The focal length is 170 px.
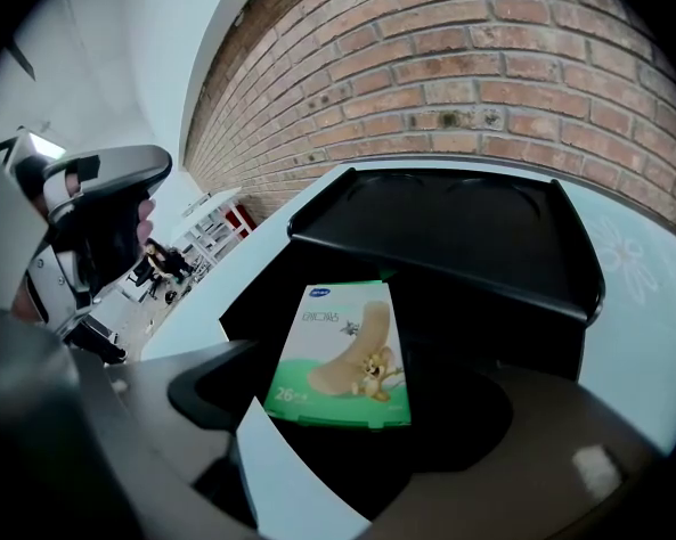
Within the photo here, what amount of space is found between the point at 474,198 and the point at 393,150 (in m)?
0.392

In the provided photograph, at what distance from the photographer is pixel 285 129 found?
53.4 centimetres

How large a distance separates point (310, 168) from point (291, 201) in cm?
32.6

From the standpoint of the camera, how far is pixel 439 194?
0.425 feet

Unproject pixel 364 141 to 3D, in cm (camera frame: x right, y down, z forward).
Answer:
(7.9, -37.3, 42.3)

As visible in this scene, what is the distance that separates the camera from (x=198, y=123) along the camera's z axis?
0.832m

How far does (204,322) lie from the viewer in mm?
227

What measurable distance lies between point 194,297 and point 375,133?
0.590 m

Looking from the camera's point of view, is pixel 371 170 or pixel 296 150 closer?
pixel 371 170

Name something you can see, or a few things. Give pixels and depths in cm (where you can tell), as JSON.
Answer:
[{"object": "bandage box", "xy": [343, 359]}, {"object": "black box", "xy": [455, 238], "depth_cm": 9.8}]

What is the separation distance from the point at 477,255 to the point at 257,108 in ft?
2.949

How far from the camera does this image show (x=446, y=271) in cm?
8.8

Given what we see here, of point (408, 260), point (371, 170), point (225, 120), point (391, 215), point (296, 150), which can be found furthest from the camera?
point (225, 120)

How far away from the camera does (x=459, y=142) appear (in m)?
0.281

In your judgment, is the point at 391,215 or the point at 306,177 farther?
the point at 306,177

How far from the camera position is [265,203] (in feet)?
3.830

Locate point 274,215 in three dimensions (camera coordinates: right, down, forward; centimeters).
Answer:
(-15.5, -13.0, 38.7)

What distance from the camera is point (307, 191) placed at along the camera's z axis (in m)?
0.420
